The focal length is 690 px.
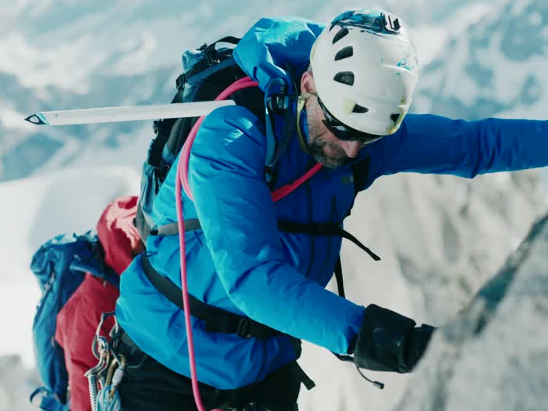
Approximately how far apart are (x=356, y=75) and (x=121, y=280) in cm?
162

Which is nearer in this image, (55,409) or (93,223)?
(55,409)

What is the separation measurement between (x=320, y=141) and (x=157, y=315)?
1.14 m

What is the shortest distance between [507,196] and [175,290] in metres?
7.04

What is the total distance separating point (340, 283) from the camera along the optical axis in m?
3.34

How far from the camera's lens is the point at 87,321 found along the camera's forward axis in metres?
4.37

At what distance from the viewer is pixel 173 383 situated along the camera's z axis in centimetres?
338

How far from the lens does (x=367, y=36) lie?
9.27 feet

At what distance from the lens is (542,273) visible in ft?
4.80

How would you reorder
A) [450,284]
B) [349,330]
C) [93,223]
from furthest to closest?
[93,223] → [450,284] → [349,330]

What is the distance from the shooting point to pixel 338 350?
2.33 metres

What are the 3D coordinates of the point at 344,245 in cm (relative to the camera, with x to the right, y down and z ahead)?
(73, 42, 735)

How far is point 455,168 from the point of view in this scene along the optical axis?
3.51 m

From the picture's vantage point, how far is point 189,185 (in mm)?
2774

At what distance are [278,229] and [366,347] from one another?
2.85 feet

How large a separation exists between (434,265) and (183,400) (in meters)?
4.99

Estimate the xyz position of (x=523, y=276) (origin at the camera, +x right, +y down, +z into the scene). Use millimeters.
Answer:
(526, 150, 1523)

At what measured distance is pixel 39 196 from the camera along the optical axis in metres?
14.4

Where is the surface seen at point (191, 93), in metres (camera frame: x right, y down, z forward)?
(-0.39, -0.53, 3.28)

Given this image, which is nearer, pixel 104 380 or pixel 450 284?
pixel 104 380

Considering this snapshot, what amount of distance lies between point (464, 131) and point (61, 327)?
112 inches

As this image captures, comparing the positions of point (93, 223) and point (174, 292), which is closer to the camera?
point (174, 292)

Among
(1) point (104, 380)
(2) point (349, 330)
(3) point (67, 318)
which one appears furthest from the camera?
(3) point (67, 318)
